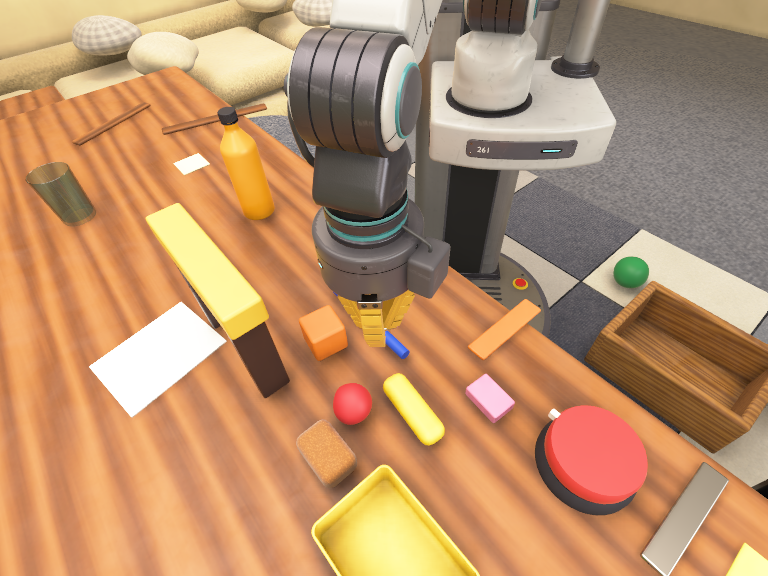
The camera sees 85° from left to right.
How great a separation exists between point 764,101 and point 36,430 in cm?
361.8

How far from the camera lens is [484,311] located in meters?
0.63

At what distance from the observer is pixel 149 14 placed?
2063 millimetres

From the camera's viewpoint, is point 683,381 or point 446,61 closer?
point 446,61

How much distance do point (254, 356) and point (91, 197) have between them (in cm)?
64.6

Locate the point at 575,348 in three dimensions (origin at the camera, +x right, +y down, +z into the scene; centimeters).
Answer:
(66.0, 20.8, 145.4)

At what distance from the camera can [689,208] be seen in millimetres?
1924

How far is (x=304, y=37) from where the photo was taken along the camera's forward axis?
9.06 inches

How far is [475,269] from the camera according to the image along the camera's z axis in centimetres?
134.5

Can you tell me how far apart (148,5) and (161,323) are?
2.15 meters

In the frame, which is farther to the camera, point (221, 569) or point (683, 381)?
point (683, 381)

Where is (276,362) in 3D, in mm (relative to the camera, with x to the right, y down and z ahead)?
(-133, 92, 523)

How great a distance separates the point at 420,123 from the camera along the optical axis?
1.00 m

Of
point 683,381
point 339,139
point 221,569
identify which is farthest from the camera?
point 683,381

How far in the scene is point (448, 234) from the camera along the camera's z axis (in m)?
1.24

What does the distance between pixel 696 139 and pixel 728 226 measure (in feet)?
2.41

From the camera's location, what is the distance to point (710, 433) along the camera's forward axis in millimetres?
1177

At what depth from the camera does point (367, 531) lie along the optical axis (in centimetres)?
44.7

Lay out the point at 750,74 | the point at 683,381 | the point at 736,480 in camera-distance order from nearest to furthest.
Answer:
the point at 736,480, the point at 683,381, the point at 750,74

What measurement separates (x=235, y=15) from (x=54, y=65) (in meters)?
0.89

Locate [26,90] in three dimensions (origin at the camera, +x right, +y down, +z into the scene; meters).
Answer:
(-1.533, -0.847, 1.809)

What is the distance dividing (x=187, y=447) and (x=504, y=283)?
3.486 feet

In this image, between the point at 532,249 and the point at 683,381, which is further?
the point at 532,249
